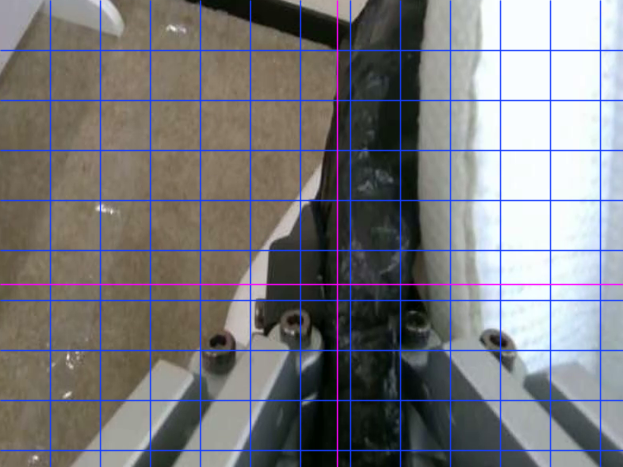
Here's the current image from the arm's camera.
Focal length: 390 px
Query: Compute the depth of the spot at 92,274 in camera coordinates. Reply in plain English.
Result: From the lens, the spot at 92,274 is about 20 inches away.
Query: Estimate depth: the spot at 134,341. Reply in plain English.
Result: The camera depth at the spot at 134,341 is 20 inches.
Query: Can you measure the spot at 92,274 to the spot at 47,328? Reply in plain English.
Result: distance from the spot at 92,274 to the spot at 47,328 is roughly 3 inches
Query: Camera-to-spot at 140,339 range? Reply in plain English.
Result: In this image, the depth of the spot at 140,339 is roughly 20 inches.
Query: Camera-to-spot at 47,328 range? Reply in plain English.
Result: The spot at 47,328 lies at roughly 19 inches from the camera.
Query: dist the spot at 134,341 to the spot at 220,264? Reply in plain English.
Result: The segment joining the spot at 134,341 and the spot at 220,264 has a length of 6 inches.
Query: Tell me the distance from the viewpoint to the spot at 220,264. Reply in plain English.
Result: The spot at 220,264 is at a depth of 22 inches.
